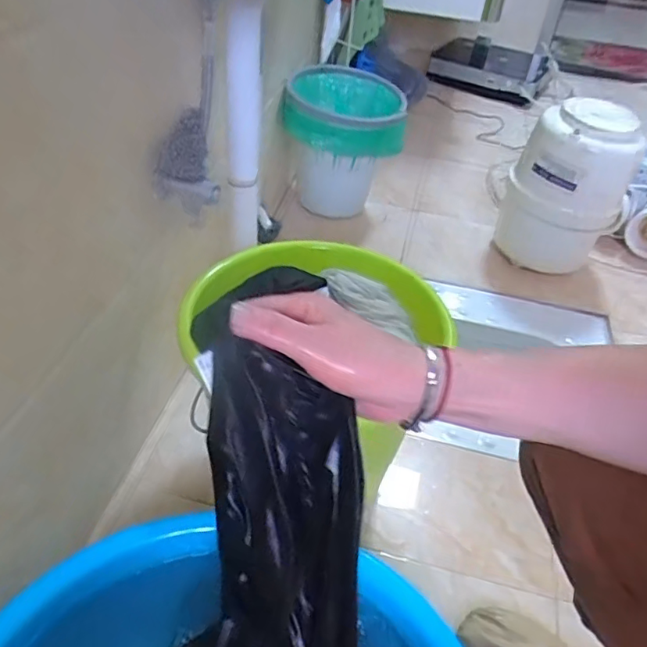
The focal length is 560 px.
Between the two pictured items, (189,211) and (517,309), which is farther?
(517,309)

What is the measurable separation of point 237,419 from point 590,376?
214 millimetres

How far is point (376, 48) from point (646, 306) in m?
1.063

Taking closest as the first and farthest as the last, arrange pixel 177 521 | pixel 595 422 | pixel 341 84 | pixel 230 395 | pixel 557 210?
pixel 230 395 → pixel 595 422 → pixel 177 521 → pixel 557 210 → pixel 341 84

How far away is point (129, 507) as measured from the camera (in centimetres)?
79.1

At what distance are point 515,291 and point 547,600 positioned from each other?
756 millimetres

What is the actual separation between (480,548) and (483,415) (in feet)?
1.726

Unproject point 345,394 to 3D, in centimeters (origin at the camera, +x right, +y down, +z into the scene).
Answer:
(1.3, 4.1, 32.1)

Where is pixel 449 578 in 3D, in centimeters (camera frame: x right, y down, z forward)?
(17.0, 34.4, 75.3)

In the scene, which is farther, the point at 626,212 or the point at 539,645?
the point at 626,212

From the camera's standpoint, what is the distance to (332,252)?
745mm

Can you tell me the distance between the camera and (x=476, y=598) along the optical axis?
75.0cm

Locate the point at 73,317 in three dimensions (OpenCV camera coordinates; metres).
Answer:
(-0.275, -0.006, 0.614)

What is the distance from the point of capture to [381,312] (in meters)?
0.713

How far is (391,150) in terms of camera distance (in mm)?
1204

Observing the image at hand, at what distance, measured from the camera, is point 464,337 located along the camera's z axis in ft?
3.755

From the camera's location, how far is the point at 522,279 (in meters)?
1.290

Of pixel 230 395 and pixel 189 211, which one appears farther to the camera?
pixel 189 211

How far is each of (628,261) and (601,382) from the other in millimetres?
1131

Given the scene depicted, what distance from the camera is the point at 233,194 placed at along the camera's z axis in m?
0.890

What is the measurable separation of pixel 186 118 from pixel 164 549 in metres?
0.522

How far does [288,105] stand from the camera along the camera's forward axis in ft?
3.757

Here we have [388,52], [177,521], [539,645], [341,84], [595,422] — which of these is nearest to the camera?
[595,422]
